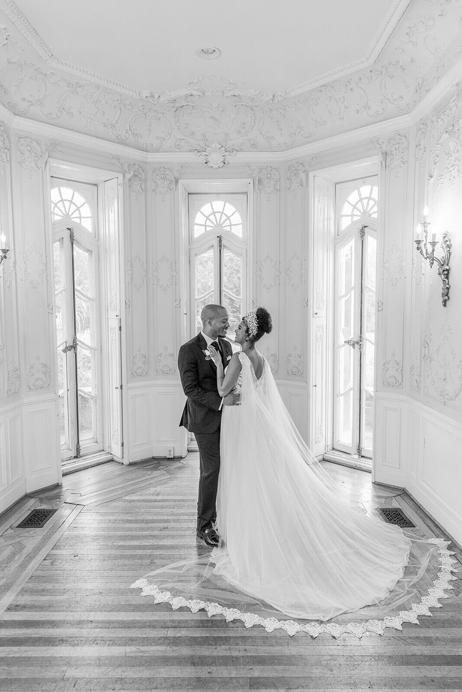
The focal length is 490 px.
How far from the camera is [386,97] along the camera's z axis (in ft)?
14.7

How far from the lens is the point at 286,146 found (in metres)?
5.41

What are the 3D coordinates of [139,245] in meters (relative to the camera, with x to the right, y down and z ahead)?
(-1.02, -1.12, 5.43)

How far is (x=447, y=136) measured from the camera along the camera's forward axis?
3.80 m

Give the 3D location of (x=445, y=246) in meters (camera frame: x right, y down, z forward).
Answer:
(1.64, -0.77, 3.73)

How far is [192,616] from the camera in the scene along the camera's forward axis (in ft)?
8.80

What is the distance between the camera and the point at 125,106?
4977 mm

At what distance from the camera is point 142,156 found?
5398 mm

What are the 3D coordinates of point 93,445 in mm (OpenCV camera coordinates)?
(-1610, 1166, 5707)

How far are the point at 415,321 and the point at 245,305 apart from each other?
1.97 m

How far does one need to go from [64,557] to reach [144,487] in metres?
1.39

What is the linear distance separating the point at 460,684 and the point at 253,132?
5.05 meters

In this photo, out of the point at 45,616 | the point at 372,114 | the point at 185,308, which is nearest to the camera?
the point at 45,616

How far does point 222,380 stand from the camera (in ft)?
11.1

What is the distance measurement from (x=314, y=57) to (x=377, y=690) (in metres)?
4.42

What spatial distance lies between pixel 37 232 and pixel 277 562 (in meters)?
3.57

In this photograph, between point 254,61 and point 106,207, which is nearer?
point 254,61

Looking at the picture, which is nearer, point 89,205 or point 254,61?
point 254,61

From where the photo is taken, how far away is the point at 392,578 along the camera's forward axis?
290 centimetres

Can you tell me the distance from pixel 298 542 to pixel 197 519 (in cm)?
109

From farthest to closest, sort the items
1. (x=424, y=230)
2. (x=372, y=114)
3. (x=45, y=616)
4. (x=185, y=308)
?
1. (x=185, y=308)
2. (x=372, y=114)
3. (x=424, y=230)
4. (x=45, y=616)

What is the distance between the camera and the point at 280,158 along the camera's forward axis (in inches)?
214

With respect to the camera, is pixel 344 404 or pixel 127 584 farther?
pixel 344 404
